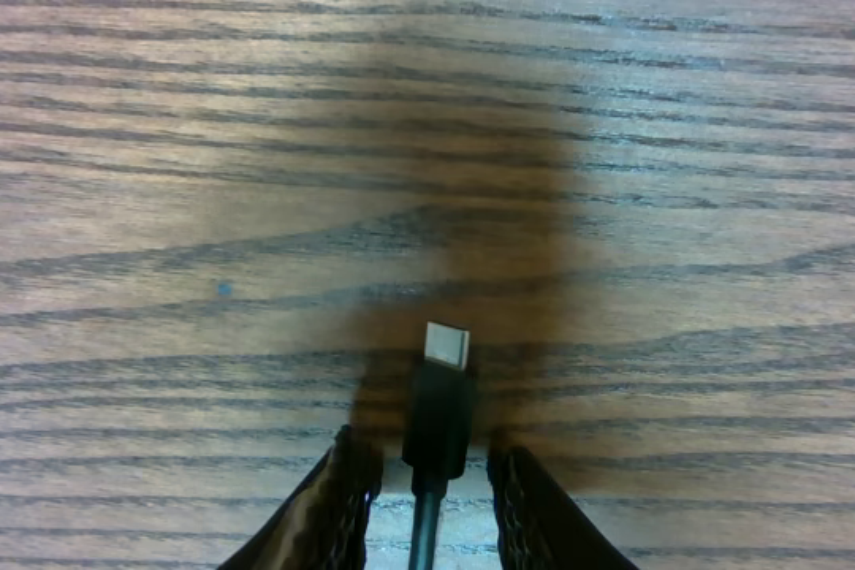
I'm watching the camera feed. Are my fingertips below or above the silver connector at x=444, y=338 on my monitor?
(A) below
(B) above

(A)

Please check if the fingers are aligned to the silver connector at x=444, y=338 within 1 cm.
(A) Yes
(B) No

(B)

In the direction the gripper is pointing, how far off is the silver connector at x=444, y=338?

0.007 m

